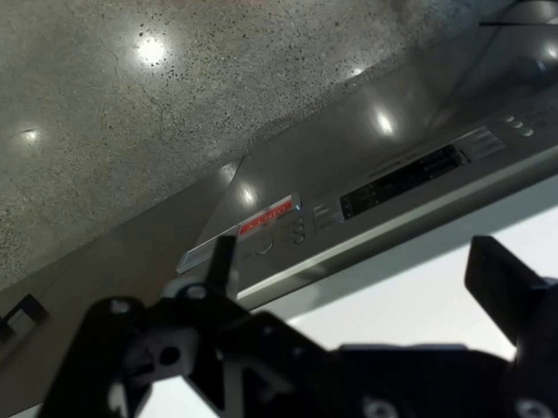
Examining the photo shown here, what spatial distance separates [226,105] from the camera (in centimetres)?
113.5

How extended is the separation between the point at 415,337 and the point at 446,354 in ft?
0.910

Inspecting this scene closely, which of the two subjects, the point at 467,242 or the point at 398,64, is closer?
the point at 467,242

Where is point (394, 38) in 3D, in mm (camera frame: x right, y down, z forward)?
(281, -414, 1044)

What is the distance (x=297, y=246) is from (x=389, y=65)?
0.811 metres

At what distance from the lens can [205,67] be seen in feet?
3.613

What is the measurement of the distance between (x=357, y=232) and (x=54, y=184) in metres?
1.154

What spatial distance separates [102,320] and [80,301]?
0.729 meters

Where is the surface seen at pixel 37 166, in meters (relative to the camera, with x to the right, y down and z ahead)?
(-0.711, -0.126, 1.241)

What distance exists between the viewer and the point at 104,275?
0.806 meters

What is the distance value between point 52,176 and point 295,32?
811mm

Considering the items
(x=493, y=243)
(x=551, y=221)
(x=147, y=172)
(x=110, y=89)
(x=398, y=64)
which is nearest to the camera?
(x=493, y=243)

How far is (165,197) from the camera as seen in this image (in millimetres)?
1252

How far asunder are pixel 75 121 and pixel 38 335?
0.675 meters

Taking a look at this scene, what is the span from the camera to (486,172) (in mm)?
350

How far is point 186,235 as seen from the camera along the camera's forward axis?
0.734m

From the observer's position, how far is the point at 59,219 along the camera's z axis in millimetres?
1303

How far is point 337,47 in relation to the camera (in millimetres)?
1060

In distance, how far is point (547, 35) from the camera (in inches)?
24.42

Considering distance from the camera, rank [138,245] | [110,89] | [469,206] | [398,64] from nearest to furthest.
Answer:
[469,206], [138,245], [398,64], [110,89]

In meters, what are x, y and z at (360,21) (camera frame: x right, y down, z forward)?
(0.195, -0.452, 1.034)

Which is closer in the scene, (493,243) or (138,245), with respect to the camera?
(493,243)
